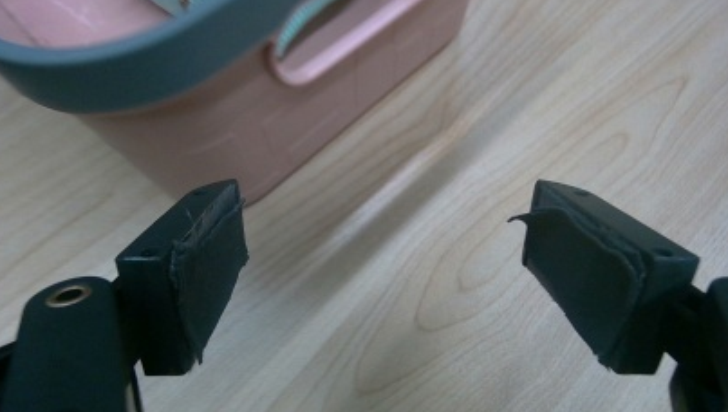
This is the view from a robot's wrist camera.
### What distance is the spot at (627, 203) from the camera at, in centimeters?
15.8

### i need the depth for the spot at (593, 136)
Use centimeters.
17.3

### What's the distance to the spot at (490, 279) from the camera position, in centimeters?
14.6

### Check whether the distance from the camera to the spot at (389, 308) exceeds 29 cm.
nope

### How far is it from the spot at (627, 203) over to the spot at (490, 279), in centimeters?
6.7

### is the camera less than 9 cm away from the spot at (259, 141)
nope

